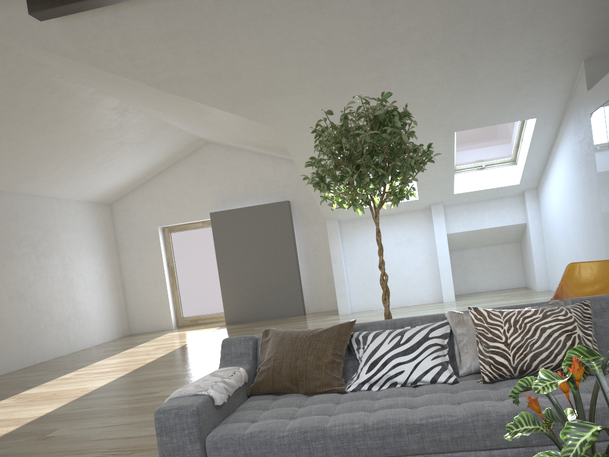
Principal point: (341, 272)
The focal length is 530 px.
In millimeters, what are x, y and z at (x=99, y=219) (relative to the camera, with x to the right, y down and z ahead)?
(-4870, -1067, 10622)

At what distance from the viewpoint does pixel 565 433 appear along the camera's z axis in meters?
1.03

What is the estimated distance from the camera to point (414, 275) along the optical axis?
9.35 metres

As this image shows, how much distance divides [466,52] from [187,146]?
21.0ft

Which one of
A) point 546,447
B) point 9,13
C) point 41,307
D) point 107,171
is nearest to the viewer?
point 546,447

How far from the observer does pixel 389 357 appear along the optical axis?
8.39 ft

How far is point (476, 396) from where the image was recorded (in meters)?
2.21

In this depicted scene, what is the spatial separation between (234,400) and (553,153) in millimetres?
6570

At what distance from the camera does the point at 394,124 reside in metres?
2.91

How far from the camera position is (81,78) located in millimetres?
6377

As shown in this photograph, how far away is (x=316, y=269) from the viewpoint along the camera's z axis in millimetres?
10480

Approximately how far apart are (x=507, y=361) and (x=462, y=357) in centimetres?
28

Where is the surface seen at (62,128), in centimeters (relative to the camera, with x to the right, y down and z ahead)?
(-393, -203, 746)

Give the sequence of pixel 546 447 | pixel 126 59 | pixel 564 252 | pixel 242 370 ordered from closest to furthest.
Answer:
pixel 546 447
pixel 242 370
pixel 126 59
pixel 564 252

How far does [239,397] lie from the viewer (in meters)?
2.66

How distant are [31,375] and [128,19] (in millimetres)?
5069

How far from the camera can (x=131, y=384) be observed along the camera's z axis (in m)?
5.69

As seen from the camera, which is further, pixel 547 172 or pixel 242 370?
pixel 547 172

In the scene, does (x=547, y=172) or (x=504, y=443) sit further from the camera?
(x=547, y=172)

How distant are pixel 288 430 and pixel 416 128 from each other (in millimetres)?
5543

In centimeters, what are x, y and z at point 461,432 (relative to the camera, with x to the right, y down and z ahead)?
(46, 62, 202)

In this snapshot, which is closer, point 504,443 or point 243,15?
point 504,443

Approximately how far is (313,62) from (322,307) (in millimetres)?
5682
